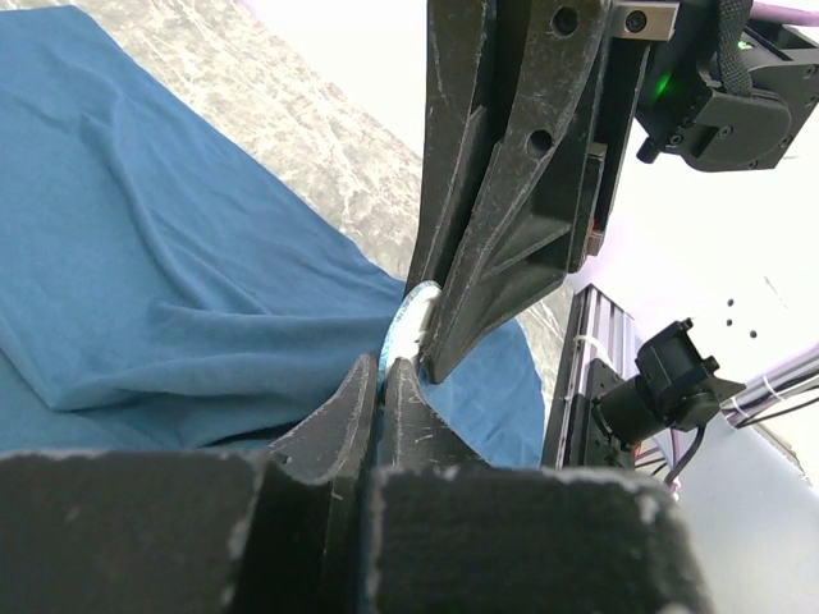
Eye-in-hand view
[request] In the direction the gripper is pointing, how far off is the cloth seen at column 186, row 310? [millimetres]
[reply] 142 millimetres
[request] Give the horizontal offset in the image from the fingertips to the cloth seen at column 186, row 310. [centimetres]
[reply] left: 15.3 centimetres
